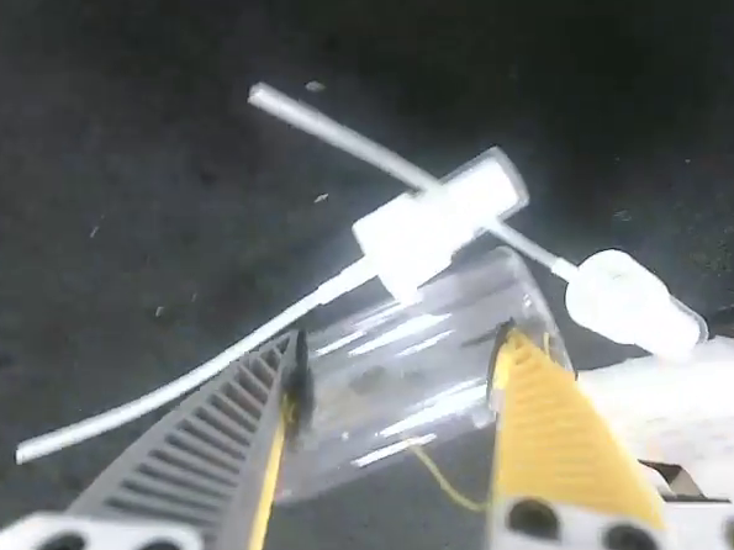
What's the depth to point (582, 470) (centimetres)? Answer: about 8.7 centimetres
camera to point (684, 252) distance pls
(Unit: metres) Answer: about 0.171 metres
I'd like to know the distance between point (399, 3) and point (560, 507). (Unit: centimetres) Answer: about 11.6 centimetres
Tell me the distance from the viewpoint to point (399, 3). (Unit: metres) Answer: about 0.136 metres
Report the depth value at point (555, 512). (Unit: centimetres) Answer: about 7.7 centimetres
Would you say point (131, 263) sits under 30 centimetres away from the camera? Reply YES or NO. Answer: YES
